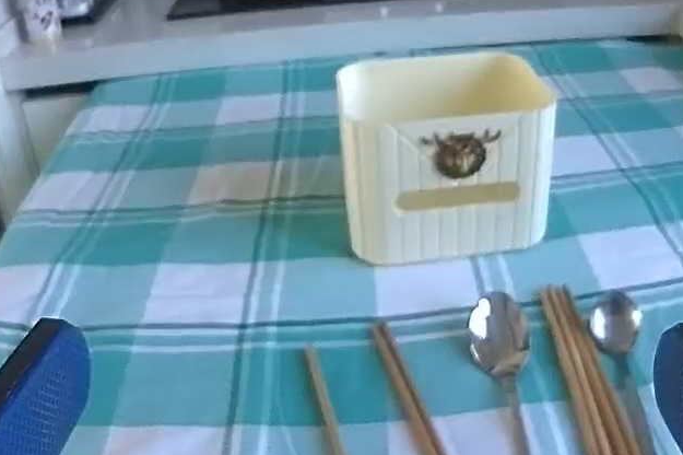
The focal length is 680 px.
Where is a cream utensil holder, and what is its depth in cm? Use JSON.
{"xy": [449, 142], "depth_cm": 47.9}
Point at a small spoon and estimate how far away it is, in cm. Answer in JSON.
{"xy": [613, 319], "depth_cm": 42.4}
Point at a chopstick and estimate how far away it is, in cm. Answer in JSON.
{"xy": [333, 443], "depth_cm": 36.8}
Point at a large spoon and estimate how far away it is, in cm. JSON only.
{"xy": [497, 319], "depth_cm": 43.2}
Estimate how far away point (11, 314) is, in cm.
47.5
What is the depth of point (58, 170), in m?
0.693
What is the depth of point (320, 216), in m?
0.596
